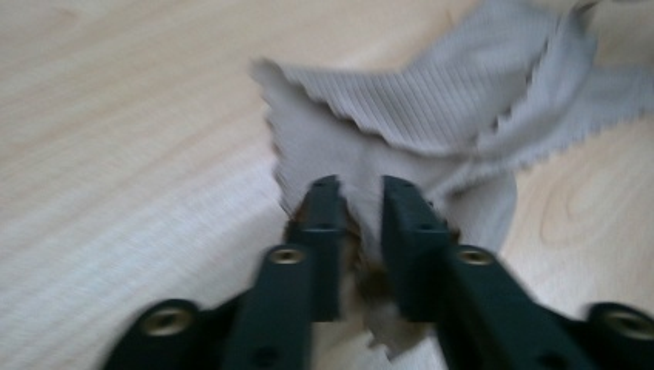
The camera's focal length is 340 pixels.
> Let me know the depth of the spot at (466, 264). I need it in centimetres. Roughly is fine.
I'd estimate 7 cm.
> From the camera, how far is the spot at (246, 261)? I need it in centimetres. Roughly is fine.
About 12 cm from the camera.
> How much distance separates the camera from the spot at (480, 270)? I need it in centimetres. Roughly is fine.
Depth: 7 cm.
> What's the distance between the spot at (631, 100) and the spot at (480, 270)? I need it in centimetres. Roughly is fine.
Approximately 20 cm.
